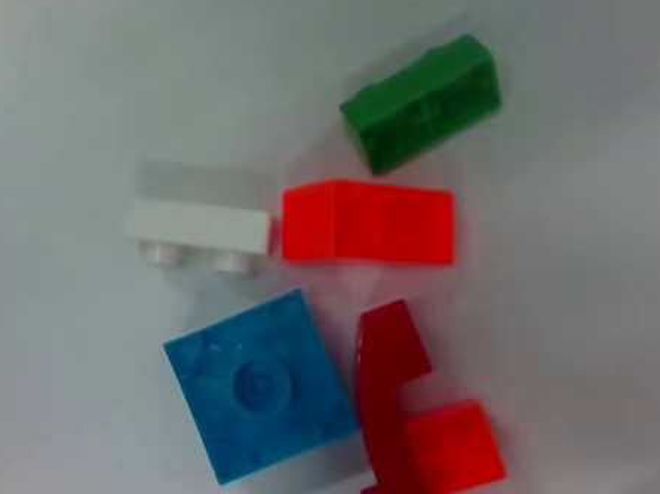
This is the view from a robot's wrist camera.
| straight-line distance the green block at pixel (399,116) to the small bright red block at pixel (451,439) | 6.8 cm |
| the green block at pixel (399,116) longest dimension | 3.2 cm |
| estimated width of the green block at pixel (399,116) | 1.8 cm |
| breadth of the small bright red block at pixel (451,439) | 1.6 cm |
